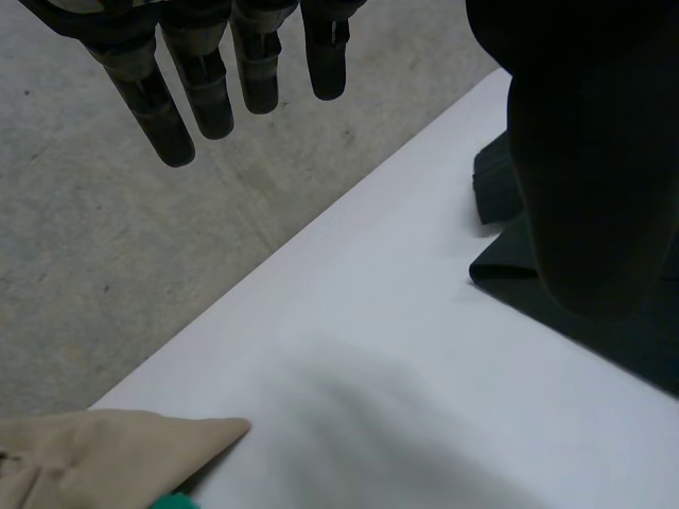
* **camera range gap the spot at pixel (393, 185) over the spot at pixel (38, 199) (centimetres):** 12.8
* **the spot at pixel (393, 185) ↔ the spot at pixel (539, 392) distance (centimetres):** 42.0
* **distance from camera to the spot at pixel (542, 309) (centimetres):** 24.3
* **farthest of the spot at pixel (539, 392) and the spot at pixel (122, 252):** spot at pixel (122, 252)
* **Distance (the spot at pixel (542, 309), the spot at pixel (221, 291)) (centimetres):** 44.7
* **the spot at pixel (151, 463)-the spot at pixel (221, 291) closer to camera:** spot at pixel (151, 463)
* **est. distance the spot at pixel (122, 252) to the spot at pixel (151, 463) (centimetres):** 31.8
